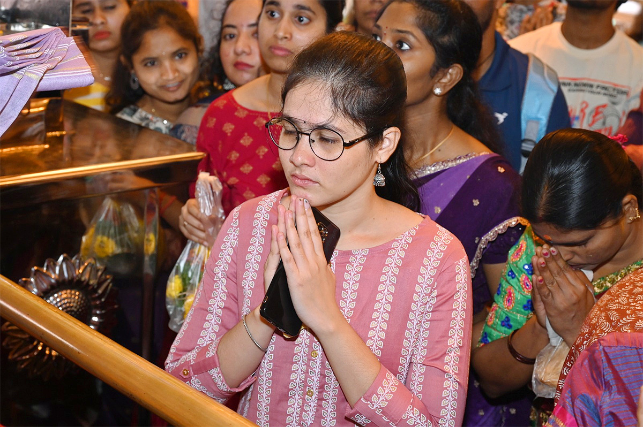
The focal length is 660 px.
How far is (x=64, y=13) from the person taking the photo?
2000 mm

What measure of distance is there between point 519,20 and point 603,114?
3.72 ft

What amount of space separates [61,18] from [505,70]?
64.1 inches

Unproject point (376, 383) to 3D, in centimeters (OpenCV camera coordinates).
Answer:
(10, 30, 116)

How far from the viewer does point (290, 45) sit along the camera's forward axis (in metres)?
2.16

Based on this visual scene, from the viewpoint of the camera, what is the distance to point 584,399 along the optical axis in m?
0.97

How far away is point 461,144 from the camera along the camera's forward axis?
6.41 ft

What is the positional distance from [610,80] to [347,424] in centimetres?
225

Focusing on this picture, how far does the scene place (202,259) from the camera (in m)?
2.09

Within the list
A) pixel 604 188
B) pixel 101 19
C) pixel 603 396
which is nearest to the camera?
pixel 603 396

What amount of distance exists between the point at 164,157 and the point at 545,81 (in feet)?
4.92

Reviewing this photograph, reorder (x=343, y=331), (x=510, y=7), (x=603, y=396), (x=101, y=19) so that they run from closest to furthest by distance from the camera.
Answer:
(x=603, y=396)
(x=343, y=331)
(x=101, y=19)
(x=510, y=7)

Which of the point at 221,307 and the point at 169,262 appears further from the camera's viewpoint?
the point at 169,262

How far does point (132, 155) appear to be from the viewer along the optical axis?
80.4 inches

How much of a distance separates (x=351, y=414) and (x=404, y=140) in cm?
60

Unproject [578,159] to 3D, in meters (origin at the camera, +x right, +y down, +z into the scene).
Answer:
(0.57, -0.12, 1.48)

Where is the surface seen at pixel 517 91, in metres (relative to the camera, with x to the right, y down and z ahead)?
(0.77, -0.48, 2.58)

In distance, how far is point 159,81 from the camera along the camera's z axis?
9.07ft

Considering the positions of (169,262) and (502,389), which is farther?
(169,262)

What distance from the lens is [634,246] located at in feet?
5.20

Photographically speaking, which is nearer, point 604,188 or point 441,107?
point 604,188

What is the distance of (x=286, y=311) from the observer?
1167mm

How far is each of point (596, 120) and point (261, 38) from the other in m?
1.54
